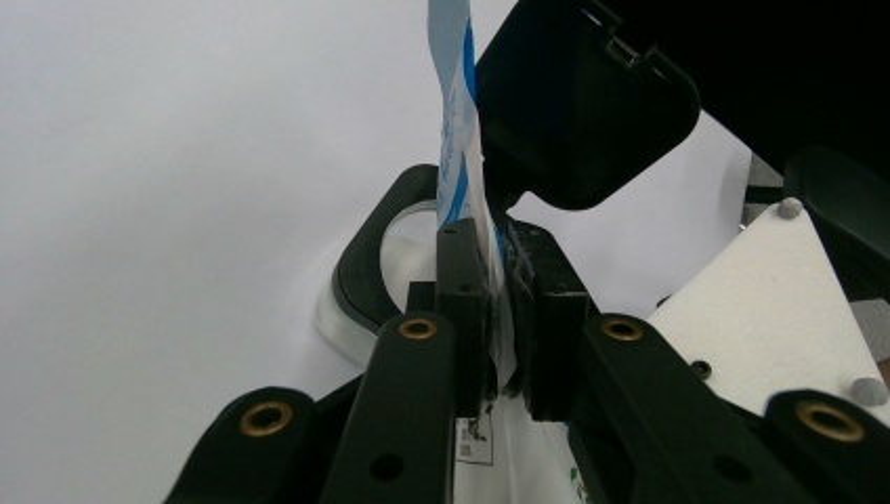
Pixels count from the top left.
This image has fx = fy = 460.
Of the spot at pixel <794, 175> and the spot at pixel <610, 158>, the spot at pixel <610, 158> is higher.
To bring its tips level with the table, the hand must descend 142 mm.
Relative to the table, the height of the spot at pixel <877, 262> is 52 mm.
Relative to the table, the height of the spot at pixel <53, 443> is 0 mm.
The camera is 238 mm above the table.
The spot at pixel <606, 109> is 137 mm above the table.
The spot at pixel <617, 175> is 120 mm above the table.
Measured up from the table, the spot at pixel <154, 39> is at 0 mm.
